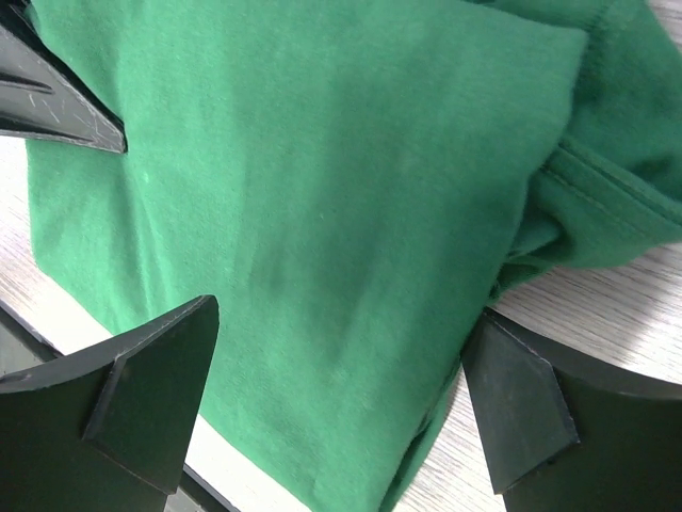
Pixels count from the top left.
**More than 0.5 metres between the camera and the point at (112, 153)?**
no

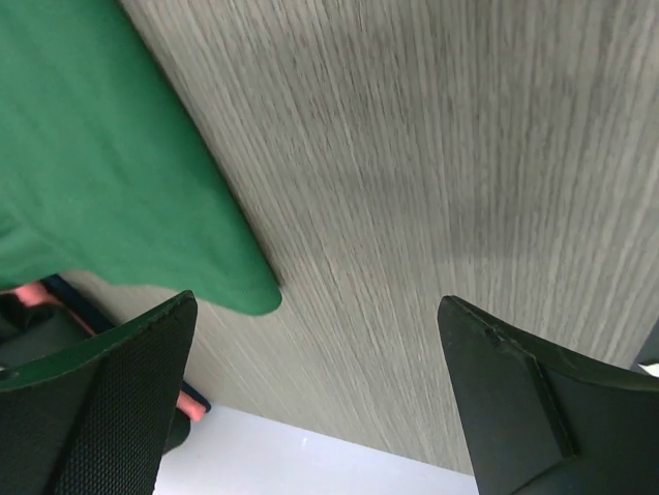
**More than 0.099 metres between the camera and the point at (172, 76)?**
yes

